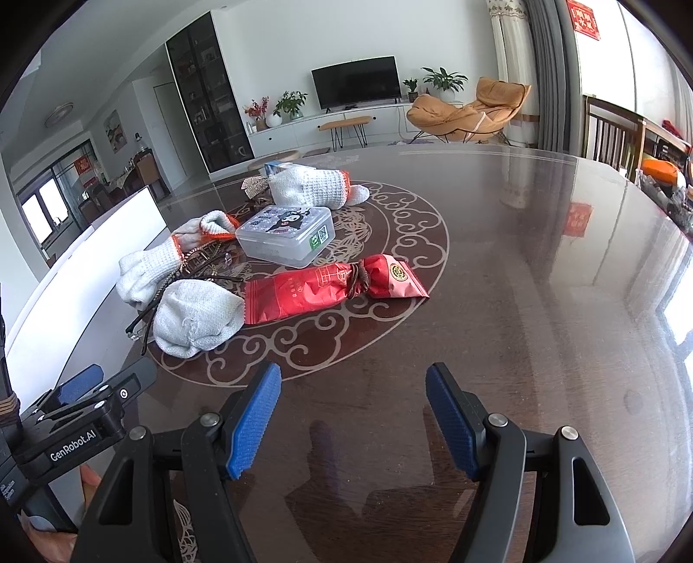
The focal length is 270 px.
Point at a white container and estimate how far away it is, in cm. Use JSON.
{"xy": [282, 235], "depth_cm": 22.2}
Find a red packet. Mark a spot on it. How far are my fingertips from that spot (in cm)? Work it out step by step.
Where the fingertips would meet: pixel (353, 370), depth ≈ 12.9 cm
Red packet: pixel (297, 292), depth ≈ 15.3 cm
Ahead = object depth − fingertip depth = 15.3 − 12.9 = 2.4 cm
Right of the fingertips ≈ -3.2 cm
Down from the fingertips ≈ -3.9 cm
Straight-line distance = √(ahead² + right² + down²) = √(2.4² + (-3.2)² + (-3.9)²) = 5.6 cm
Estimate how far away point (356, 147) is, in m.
2.431
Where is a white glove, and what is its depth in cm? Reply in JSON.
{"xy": [198, 315], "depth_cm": 16.4}
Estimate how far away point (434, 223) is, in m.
0.248
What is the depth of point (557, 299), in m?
0.155
